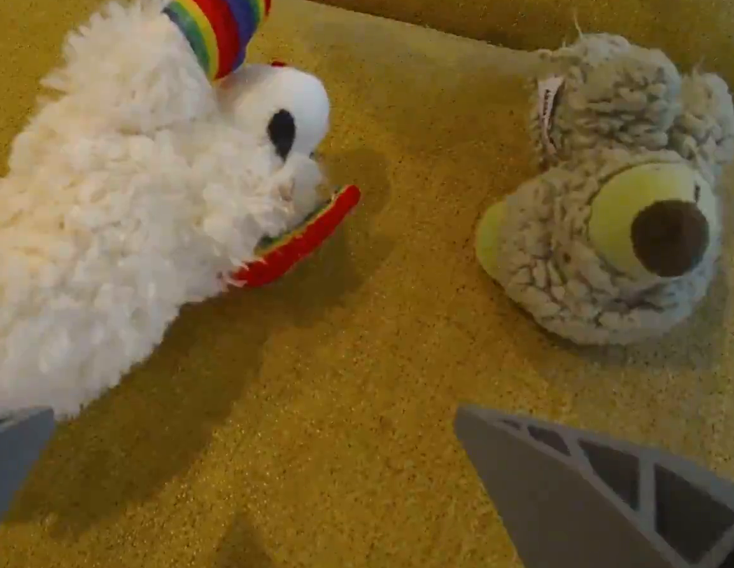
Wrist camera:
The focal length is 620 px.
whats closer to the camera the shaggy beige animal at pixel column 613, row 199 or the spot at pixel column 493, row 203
The shaggy beige animal at pixel column 613, row 199.
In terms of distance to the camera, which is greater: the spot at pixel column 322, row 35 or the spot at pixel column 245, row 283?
The spot at pixel column 322, row 35.
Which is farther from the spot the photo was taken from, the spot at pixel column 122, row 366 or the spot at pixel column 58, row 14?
The spot at pixel column 58, row 14.
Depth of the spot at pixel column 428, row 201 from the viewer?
Around 21.9 centimetres.
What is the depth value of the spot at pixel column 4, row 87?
Around 24.4 centimetres.
